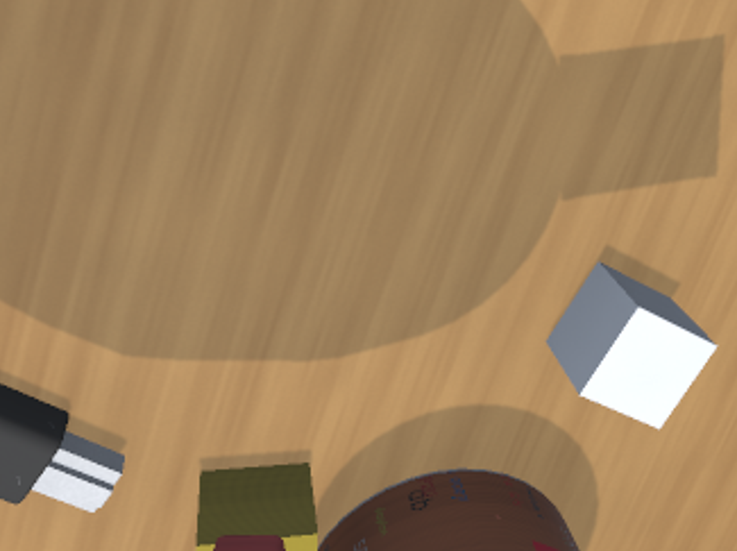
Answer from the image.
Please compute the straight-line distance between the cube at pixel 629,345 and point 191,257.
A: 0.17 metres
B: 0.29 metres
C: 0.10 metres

C

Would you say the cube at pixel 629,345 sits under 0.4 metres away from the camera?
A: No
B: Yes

B

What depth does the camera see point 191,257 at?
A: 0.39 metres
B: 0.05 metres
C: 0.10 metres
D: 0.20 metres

D

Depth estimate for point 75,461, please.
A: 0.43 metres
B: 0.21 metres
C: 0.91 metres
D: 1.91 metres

B

